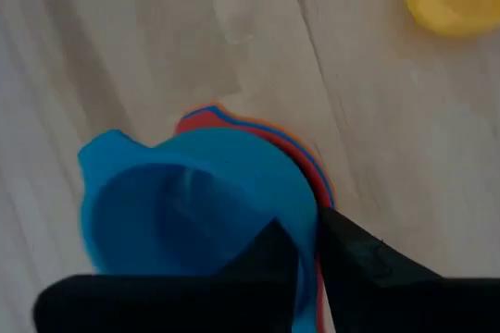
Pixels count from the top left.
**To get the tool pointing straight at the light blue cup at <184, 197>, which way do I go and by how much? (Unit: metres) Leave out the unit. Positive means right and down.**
[-0.051, -0.004]

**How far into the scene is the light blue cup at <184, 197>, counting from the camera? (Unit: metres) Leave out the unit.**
0.119

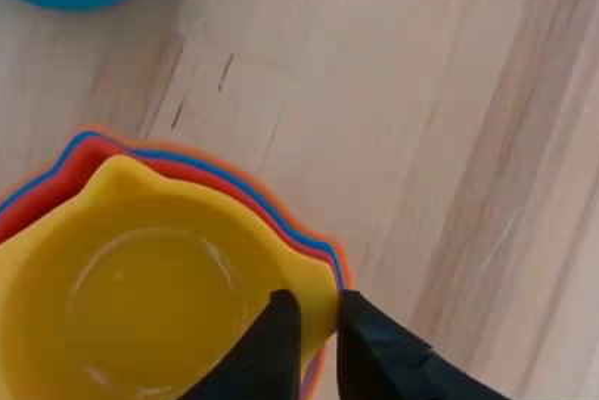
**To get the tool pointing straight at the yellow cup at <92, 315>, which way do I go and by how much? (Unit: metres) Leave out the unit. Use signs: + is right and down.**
[-0.059, +0.012]

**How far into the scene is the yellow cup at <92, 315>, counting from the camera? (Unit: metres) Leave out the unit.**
0.129

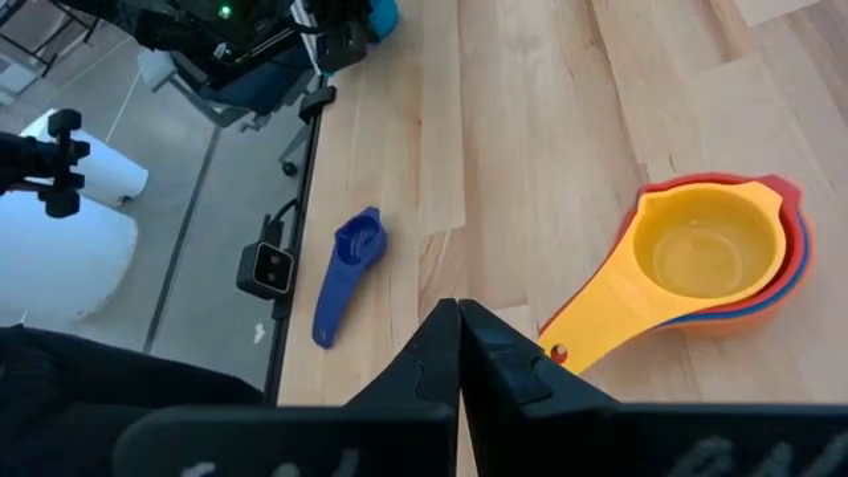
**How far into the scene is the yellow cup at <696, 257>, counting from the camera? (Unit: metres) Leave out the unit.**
0.230

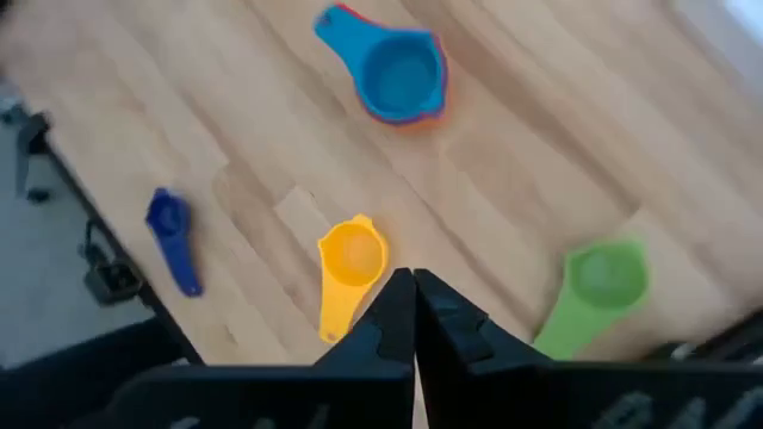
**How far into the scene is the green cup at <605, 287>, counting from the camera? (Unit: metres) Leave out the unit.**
0.317

